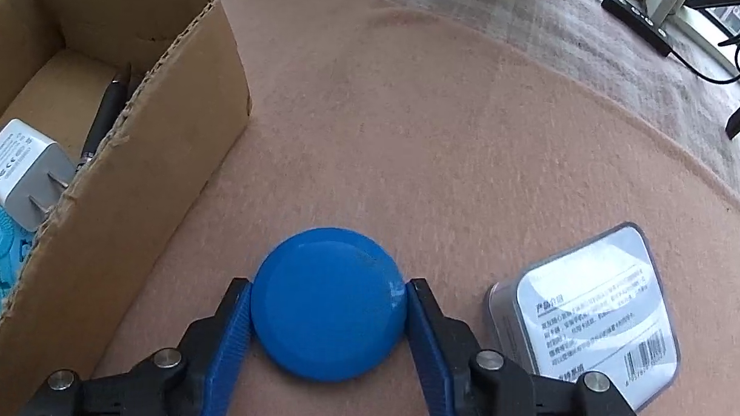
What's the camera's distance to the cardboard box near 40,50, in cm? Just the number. 16.9
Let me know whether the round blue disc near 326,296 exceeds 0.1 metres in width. no
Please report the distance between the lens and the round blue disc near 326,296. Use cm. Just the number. 10.6
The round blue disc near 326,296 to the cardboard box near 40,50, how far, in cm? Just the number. 22.1
